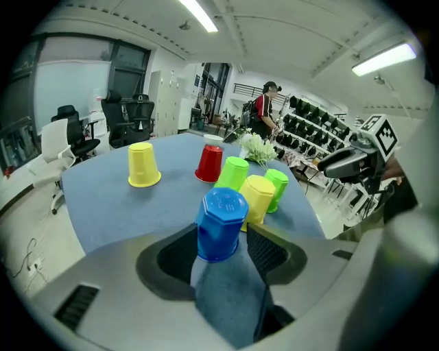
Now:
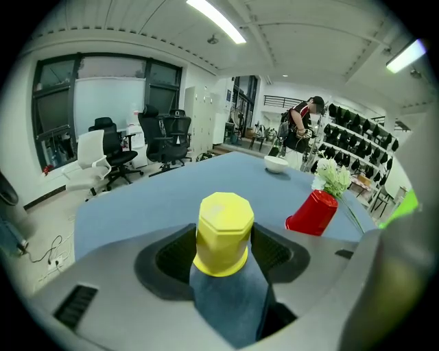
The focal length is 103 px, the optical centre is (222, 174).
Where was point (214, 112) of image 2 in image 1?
[180, 97]
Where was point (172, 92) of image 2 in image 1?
[137, 76]
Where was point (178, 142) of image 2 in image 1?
[140, 128]
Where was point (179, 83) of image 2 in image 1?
[145, 67]
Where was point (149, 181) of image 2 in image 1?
[112, 152]
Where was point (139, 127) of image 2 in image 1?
[102, 114]
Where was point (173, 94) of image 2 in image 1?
[138, 78]
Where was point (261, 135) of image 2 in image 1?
[226, 122]
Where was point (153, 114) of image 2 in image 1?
[117, 99]
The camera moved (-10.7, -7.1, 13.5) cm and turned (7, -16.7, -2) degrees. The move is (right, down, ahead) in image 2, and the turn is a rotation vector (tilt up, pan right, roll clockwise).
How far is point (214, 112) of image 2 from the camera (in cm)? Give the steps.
Match in image 1: (180, 97)
Lens distortion: too large to triangulate
Depth by eye ≈ 293.5 cm
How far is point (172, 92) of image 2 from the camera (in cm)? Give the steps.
Match in image 1: (137, 76)
Lens distortion: too large to triangulate
Depth by eye ≈ 232.7 cm
